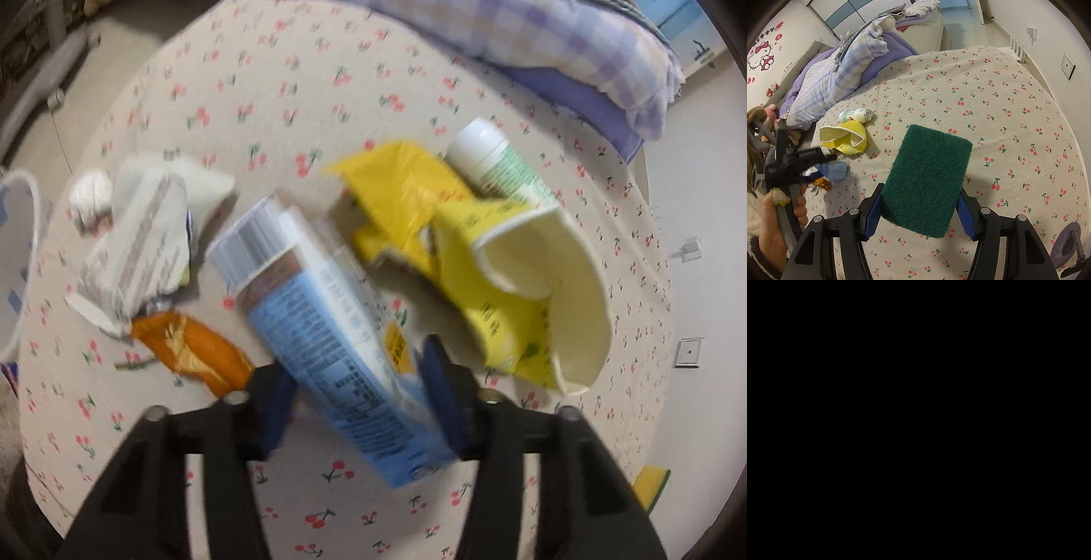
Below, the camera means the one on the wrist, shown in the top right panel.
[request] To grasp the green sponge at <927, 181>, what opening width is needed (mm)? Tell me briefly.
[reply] Approximately 56 millimetres.
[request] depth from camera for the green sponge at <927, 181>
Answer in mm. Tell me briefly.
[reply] Close to 97 millimetres.
